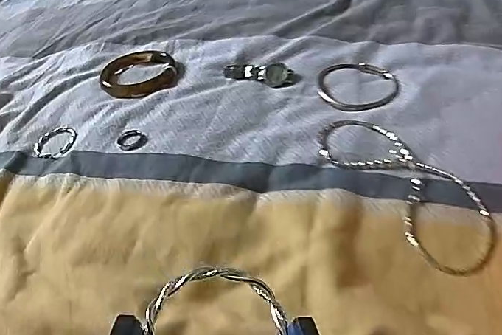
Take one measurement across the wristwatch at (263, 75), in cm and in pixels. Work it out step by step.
Real span ≈ 6.3 cm
Edge pixels: (225, 75), (296, 75)
Span in the image = 296 - 225 = 71 px
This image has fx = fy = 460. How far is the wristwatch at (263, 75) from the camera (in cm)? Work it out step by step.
Depth = focal length · real span / span in the image = 460 · 6.3 / 71 = 40.8 cm
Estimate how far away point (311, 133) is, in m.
0.32
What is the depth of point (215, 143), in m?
0.33
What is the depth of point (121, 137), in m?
0.35
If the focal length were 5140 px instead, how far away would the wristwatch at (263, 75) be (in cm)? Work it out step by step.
Depth = focal length · real span / span in the image = 5140 · 6.3 / 71 = 456.1 cm
